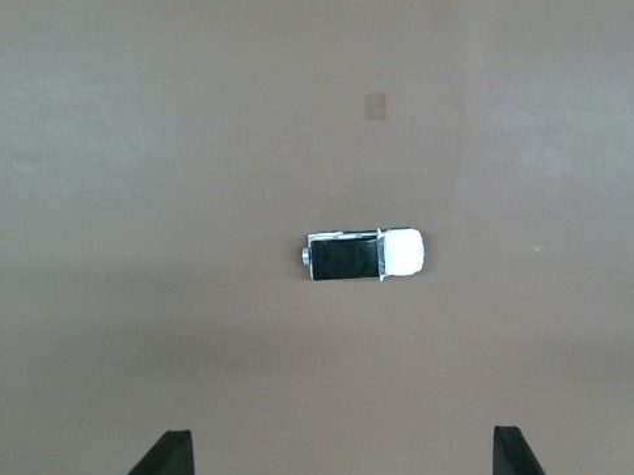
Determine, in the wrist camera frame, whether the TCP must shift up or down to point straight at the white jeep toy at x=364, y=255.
up
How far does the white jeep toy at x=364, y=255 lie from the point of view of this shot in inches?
21.1 in
